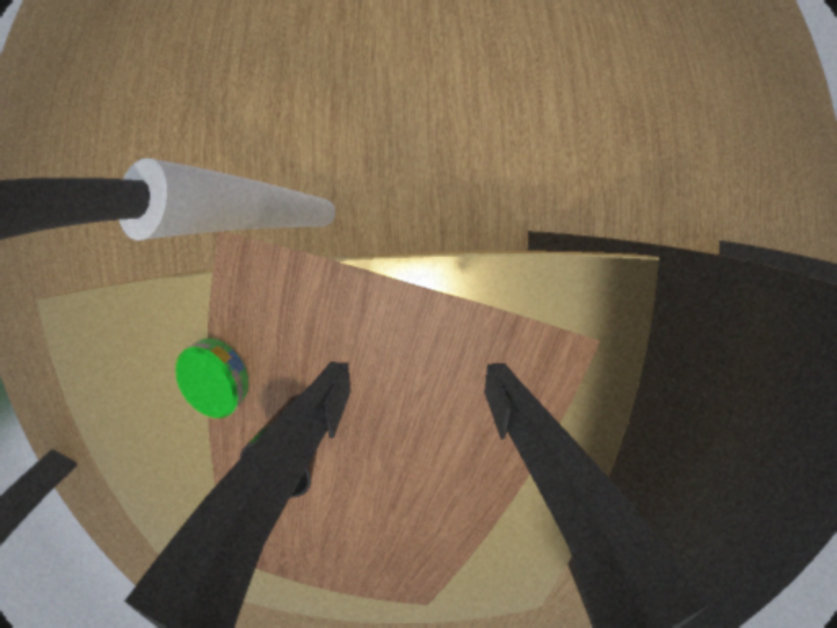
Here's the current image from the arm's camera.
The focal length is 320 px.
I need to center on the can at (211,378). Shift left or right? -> Left.
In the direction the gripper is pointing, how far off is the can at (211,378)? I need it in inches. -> 4.4 in.
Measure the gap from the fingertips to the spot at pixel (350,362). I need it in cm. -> 17.6 cm.
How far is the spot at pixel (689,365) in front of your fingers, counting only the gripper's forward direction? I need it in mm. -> 173 mm.
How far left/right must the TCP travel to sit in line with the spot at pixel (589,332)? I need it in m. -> Right: 0.180 m.
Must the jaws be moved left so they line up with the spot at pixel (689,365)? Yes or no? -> No.
